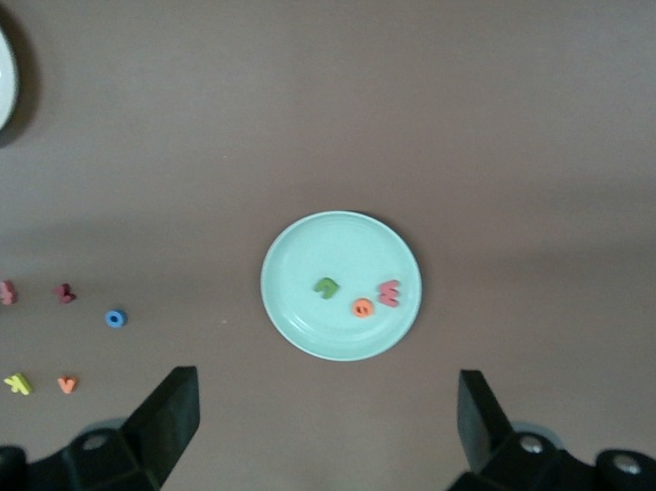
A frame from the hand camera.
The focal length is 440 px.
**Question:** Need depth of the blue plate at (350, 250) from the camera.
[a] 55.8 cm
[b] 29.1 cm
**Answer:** a

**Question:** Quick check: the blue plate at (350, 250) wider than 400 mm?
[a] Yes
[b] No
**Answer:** b

